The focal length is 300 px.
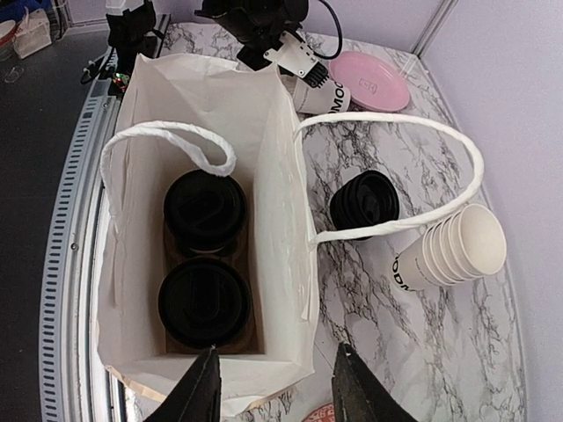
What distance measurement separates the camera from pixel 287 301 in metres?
0.204

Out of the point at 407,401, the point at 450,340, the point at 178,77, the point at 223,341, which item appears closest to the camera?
the point at 178,77

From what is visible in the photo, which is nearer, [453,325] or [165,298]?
[165,298]

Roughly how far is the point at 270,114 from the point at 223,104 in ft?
0.140

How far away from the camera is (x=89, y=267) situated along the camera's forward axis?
371 mm

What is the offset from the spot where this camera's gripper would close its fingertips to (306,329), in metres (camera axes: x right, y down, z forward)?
(0.016, 0.012, 0.059)

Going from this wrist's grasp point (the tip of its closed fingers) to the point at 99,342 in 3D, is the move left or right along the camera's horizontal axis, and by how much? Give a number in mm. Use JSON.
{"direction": "left", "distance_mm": 80}

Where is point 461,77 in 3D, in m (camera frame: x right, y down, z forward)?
(0.487, -0.340, 0.635)

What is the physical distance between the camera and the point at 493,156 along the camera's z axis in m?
0.560

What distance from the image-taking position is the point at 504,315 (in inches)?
17.88

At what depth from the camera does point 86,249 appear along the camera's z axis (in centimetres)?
38.1

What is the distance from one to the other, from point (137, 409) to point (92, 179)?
348mm

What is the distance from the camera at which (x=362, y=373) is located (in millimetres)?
73

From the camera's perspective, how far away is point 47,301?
0.337 m

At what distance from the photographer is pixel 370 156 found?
54.3 centimetres

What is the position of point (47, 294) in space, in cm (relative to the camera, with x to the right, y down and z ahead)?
(-32.6, 12.3, 34.1)

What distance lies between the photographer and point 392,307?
0.426 metres

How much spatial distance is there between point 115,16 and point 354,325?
24.92 inches

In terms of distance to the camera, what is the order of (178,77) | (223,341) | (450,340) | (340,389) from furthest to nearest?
(450,340) → (223,341) → (178,77) → (340,389)

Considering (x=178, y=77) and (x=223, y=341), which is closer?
(x=178, y=77)

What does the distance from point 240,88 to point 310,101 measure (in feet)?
0.986

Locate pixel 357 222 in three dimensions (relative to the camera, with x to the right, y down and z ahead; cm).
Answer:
(11.4, 1.9, 40.5)

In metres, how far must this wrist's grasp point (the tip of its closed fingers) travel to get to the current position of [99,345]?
0.082

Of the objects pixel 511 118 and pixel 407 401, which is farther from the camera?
pixel 511 118

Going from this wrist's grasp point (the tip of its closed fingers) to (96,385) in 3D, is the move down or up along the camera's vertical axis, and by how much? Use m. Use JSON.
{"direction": "down", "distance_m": 0.182}

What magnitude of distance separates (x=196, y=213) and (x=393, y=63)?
2.292 ft

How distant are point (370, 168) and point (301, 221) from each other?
1.307 feet
